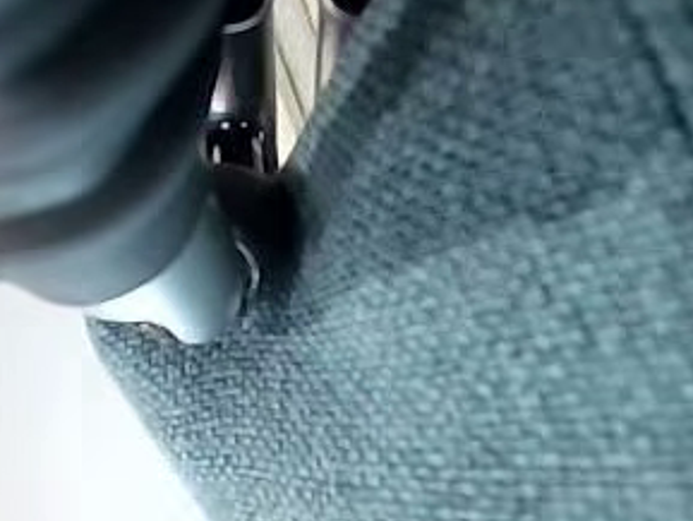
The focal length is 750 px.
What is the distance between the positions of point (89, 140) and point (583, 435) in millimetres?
71

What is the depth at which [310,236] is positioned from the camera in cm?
10.6

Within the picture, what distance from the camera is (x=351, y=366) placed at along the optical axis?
0.117m

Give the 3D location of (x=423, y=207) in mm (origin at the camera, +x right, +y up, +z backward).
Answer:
(9, 7, -102)

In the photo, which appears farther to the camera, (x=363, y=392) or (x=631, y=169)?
(x=363, y=392)

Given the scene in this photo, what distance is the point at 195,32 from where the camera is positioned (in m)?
0.070

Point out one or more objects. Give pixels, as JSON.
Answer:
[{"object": "teal weave", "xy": [622, 315]}]

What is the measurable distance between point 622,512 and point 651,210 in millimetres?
39

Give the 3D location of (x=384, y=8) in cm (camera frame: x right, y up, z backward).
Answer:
(0.4, 2.8, -9.1)

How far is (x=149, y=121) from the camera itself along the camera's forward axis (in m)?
0.072

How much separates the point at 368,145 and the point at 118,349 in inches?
1.97

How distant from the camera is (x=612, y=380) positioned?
9.8cm

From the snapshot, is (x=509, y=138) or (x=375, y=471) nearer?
(x=509, y=138)

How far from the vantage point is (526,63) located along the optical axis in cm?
8.9

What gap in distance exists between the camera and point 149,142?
2.90 inches

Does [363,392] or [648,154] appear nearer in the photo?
[648,154]

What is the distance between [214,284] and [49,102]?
42 mm

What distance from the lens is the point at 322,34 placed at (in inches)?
4.29
